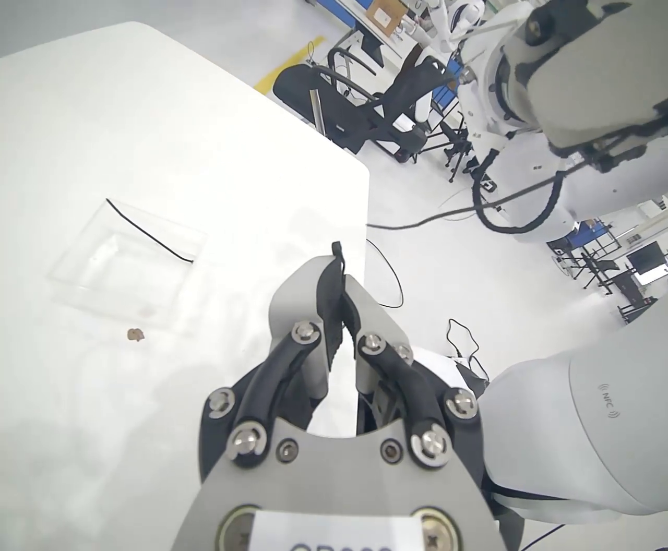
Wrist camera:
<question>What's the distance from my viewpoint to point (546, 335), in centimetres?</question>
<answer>I'd estimate 234.7 cm.</answer>
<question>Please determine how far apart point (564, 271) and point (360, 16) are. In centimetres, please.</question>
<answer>424.2 cm</answer>
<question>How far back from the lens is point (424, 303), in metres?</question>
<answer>Its depth is about 1.695 m.</answer>
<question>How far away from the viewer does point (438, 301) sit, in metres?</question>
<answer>1.786 m.</answer>
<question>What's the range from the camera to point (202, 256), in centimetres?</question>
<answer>It's 28.8 cm away.</answer>
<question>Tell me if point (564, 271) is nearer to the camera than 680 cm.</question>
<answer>Yes</answer>
